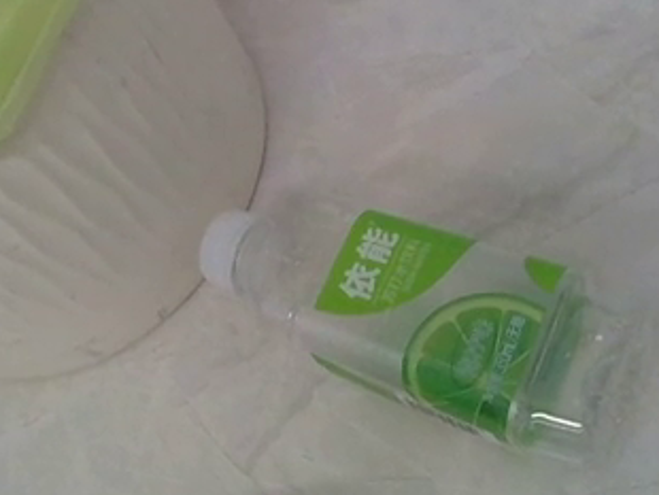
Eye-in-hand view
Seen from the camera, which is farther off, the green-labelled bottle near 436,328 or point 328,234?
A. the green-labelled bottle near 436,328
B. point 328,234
B.
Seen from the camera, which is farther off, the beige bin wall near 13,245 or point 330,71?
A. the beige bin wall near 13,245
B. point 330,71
B.
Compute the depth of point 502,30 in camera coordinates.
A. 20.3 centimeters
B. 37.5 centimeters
B.
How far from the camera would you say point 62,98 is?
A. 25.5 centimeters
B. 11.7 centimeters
A.
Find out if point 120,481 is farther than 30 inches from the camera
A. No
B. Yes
A.
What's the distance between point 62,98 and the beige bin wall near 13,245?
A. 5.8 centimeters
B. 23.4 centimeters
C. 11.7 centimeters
A.
